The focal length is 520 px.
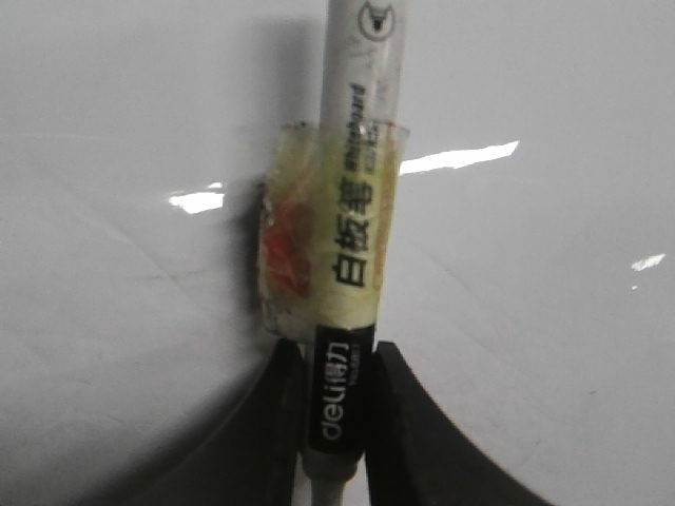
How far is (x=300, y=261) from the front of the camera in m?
0.099

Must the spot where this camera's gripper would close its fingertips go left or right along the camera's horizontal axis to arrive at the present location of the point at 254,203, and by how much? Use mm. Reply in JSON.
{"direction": "left", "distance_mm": 19}

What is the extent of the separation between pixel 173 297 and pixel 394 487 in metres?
0.062

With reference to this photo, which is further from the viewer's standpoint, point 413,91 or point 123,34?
point 413,91

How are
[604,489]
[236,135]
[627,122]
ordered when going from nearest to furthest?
[236,135]
[627,122]
[604,489]

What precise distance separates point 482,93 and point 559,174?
0.037m

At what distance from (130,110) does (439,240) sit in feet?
0.271

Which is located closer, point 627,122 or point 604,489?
point 627,122

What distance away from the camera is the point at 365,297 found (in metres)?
0.098

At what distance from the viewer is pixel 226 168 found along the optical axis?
0.375 feet

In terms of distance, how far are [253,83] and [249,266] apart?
41mm

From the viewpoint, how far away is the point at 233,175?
0.378 feet

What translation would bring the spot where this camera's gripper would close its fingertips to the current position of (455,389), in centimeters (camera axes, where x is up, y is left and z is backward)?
(-1.2, -3.4, -3.4)

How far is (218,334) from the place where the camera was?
0.118 m

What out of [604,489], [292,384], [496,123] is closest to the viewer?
[292,384]

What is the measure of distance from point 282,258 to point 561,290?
4.02 inches

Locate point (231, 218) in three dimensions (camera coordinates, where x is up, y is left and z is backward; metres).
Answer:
(0.003, 0.024, -0.116)

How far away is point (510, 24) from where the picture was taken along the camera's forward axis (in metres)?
0.141

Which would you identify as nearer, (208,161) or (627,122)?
(208,161)

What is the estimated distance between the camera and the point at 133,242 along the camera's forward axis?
0.108m

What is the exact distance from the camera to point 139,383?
0.113 metres

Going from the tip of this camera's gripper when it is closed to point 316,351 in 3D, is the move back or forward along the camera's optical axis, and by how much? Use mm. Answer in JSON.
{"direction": "back", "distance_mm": 17}

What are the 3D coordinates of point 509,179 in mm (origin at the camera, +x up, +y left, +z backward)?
(15, -49, -149)

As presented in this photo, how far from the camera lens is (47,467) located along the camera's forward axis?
10.7 centimetres

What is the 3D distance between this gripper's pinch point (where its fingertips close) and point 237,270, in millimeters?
33

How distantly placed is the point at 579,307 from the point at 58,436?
148 mm

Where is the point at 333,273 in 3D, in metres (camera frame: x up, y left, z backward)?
(-0.008, 0.001, -0.097)
